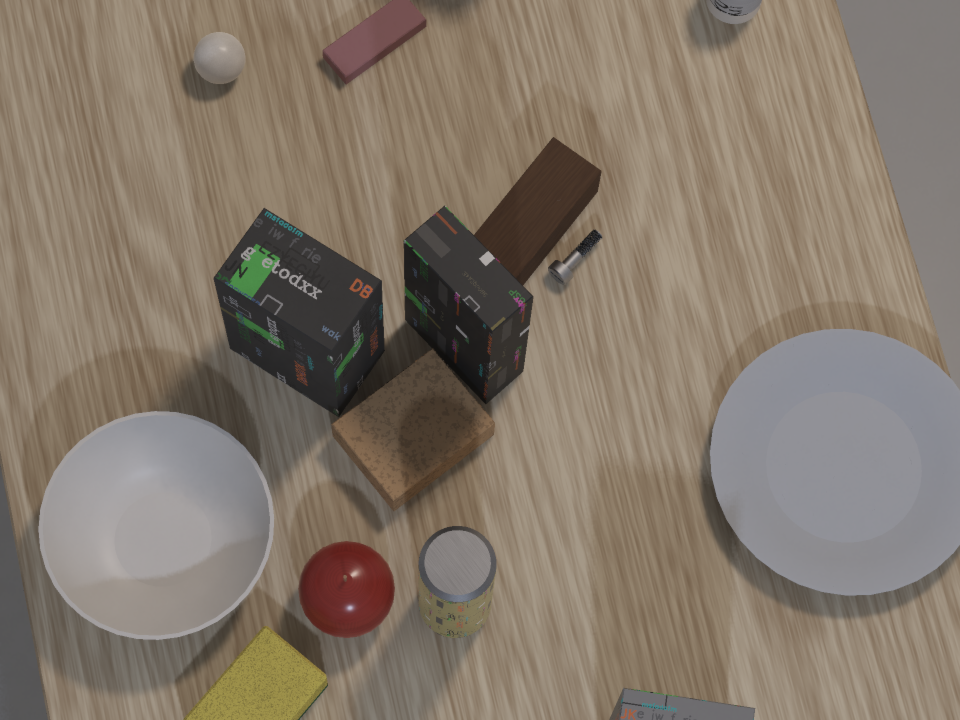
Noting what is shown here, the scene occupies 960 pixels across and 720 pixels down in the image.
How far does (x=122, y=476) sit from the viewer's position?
1.842m

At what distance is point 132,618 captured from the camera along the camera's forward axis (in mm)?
1799

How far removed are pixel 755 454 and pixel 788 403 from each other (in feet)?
0.157

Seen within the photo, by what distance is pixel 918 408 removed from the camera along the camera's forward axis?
1.874 meters

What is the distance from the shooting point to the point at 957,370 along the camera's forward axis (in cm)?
272.3

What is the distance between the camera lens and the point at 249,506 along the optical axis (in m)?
1.823

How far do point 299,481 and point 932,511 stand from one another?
0.467 m

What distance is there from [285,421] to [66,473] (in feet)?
0.552

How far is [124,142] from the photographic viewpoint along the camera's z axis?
1.933m

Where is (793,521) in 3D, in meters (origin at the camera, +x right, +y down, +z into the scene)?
(0.231, 0.119, 1.852)

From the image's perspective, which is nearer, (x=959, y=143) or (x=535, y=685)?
(x=535, y=685)

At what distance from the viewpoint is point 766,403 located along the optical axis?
6.142ft

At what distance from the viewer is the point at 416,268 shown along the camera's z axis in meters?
1.755

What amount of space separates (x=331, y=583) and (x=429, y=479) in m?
0.122

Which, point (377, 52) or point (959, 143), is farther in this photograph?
point (959, 143)

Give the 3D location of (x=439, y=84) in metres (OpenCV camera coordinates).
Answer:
(-0.031, -0.214, 1.954)
